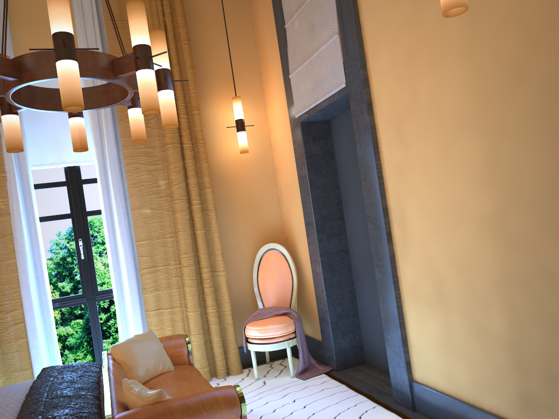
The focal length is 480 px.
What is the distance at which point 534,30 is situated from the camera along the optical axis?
6.53ft

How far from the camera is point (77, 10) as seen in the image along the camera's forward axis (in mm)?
4234

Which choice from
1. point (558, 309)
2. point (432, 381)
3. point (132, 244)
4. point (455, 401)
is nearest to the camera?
point (558, 309)

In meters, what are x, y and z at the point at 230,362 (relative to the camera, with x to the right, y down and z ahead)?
(-0.45, 1.31, 4.44)

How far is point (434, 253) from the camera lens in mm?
2778

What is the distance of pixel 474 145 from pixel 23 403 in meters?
2.65

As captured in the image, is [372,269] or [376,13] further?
[372,269]

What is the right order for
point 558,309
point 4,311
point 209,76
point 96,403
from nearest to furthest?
point 558,309 → point 96,403 → point 4,311 → point 209,76

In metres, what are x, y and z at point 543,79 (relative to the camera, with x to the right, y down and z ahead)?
(1.08, -0.57, 1.98)

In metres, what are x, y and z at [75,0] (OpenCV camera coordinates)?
(-1.78, -1.92, 4.23)

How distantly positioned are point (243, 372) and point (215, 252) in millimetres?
1136

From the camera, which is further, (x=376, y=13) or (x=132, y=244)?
(x=132, y=244)

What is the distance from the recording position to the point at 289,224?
478 centimetres

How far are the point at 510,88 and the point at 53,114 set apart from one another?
3851 millimetres

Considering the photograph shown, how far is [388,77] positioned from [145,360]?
2444 mm

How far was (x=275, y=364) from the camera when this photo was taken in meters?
4.57

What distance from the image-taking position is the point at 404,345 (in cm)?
314

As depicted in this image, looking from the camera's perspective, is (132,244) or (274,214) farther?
(274,214)

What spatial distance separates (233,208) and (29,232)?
179cm

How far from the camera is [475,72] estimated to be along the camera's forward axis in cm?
231

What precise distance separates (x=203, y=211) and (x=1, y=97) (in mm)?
2086

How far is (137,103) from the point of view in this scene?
9.55ft

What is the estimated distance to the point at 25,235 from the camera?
3.97 metres
